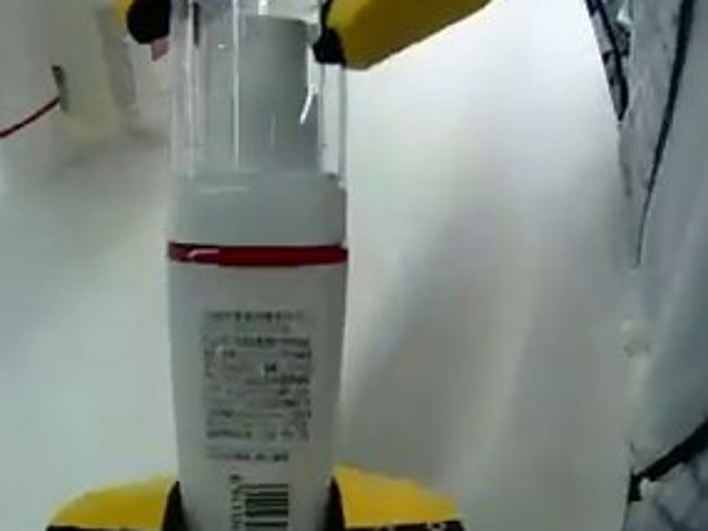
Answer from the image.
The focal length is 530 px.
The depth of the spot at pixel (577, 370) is 0.165m.
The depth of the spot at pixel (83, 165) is 0.218m.
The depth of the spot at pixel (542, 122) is 0.282m.
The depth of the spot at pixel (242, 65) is 0.076m.
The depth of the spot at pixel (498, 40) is 0.370m.
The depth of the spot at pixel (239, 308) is 0.079m.
